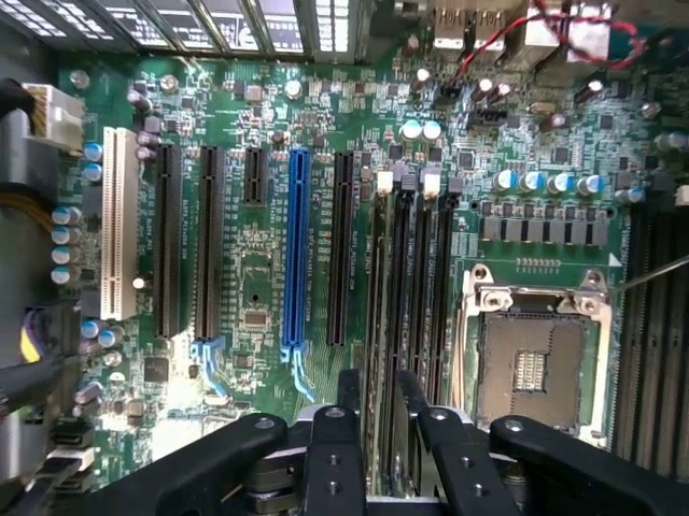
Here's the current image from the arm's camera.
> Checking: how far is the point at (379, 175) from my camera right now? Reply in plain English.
The range from the camera to the point at (379, 175) is 184 mm.
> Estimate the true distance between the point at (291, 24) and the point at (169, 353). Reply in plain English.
The distance from the point at (291, 24) to the point at (169, 353) is 158 mm.
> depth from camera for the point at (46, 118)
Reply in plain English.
The scene depth at the point at (46, 118) is 171 mm.
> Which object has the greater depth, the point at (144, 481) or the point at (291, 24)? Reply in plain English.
Of the point at (144, 481) and the point at (291, 24), the one with the larger depth is the point at (291, 24).
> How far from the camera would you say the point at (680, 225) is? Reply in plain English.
The distance from the camera to the point at (680, 225) is 200 mm.
